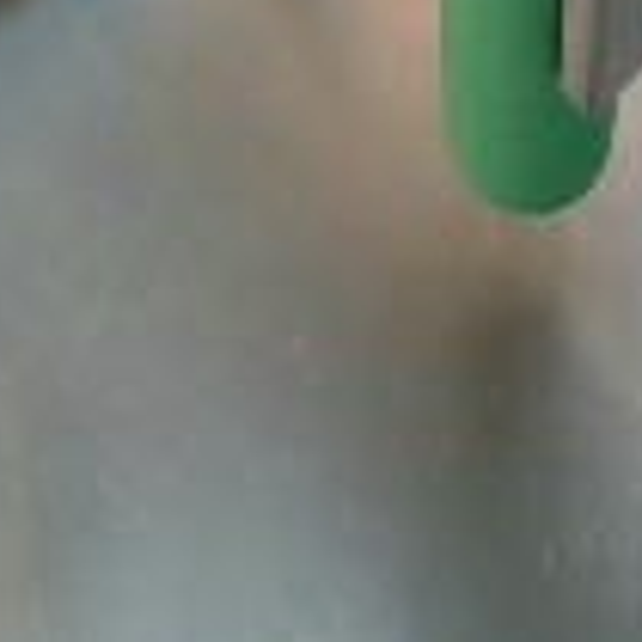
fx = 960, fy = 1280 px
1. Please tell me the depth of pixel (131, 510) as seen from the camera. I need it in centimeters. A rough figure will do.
19 cm
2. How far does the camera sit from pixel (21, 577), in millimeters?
192 mm
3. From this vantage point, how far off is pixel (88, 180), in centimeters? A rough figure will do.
22 cm
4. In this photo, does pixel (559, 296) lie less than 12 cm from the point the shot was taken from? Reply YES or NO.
NO
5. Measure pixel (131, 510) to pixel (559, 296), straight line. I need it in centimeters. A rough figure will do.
9 cm
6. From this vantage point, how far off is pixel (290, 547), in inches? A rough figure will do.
7 in
